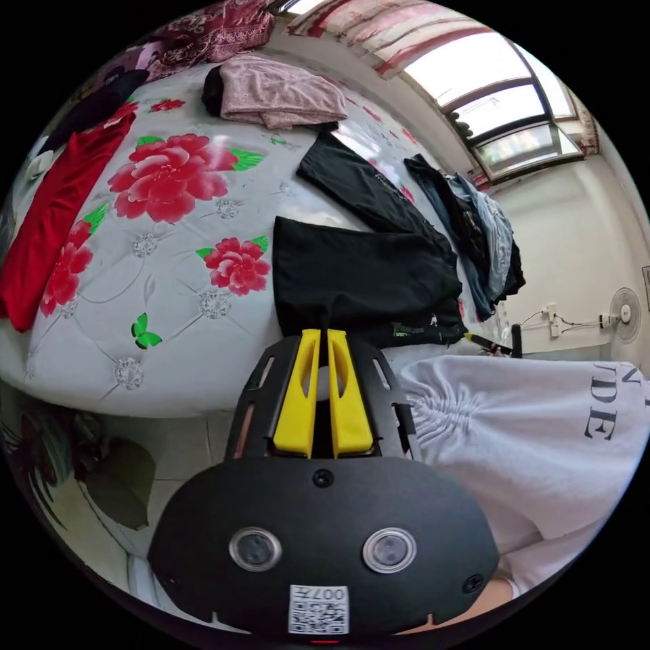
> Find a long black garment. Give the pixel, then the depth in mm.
(x=365, y=189), 392 mm
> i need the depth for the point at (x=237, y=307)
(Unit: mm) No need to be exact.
207 mm
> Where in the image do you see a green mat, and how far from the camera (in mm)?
This image doesn't seem to have a green mat in it.
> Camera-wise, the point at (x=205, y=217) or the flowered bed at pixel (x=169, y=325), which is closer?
The flowered bed at pixel (x=169, y=325)
